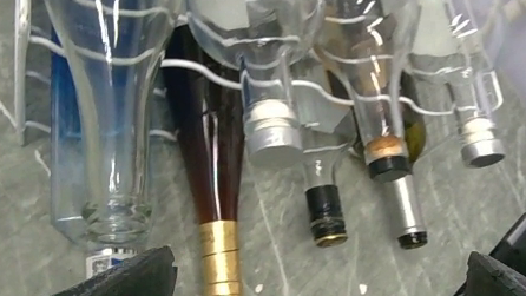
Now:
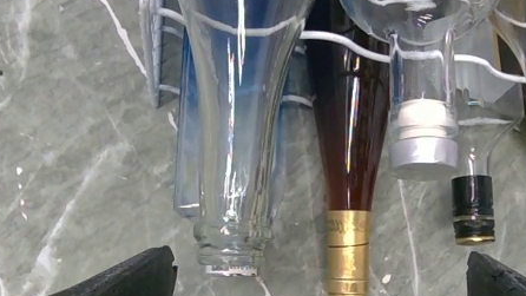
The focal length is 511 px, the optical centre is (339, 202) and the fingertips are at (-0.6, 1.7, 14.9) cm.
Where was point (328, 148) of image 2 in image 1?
[194, 171]
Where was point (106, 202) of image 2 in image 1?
out of view
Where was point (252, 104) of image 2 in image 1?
[126, 119]
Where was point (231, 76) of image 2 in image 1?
[107, 90]
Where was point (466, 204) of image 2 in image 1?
[319, 210]
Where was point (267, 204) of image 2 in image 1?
[147, 197]
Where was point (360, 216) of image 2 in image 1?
[229, 225]
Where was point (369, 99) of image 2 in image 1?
[226, 129]
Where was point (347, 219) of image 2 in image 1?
[217, 229]
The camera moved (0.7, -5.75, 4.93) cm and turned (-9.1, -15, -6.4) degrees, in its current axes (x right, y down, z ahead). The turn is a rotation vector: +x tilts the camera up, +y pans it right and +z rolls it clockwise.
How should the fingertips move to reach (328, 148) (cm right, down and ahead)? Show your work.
In image 1: (194, 171)
Lens distortion: small
Without the rotation = (194, 171) rotated by (9.1, 15, 6.4) degrees = (339, 82)
Shift in y = 82 - 148 = -66 px
Pixels from centre = 82 - 202 = -120 px
Depth = (focal length * move down - pixels from centre * move ahead) / shift = (511 * (-5.75) - (-120) * 4.93) / (-66) = (-2938.25 - (-591.6)) / (-66) = -2346.65 / (-66) = 35.6 cm
Right of the camera = (x - centre x) * depth / focal length = (328 - 339) * 35.6 / 511 = -0.8 cm
Down from the camera = (y - centre y) * depth / focal length = (148 - 202) * 35.6 / 511 = -3.8 cm
Offset = (right, down, depth) - fingertips = (-0.8, -3.8, 35.6) - (-0.6, 1.7, 14.9) = (-0.2, -5.5, 20.7) cm
Between the fingers? no
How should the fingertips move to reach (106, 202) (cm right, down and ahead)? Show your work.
In image 1: out of view, so can't triangulate
Estimated depth ~ 33.8 cm
Right of the camera = (x - centre x) * depth / focal length = (106 - 339) * 33.8 / 511 = -15.4 cm
Down from the camera = (y - centre y) * depth / focal length = (202 - 202) * 33.8 / 511 = 0.0 cm
Offset = (right, down, depth) - fingertips = (-15.4, 0.0, 33.8) - (-0.6, 1.7, 14.9) = (-14.8, -1.7, 18.9) cm
Between the fingers? no
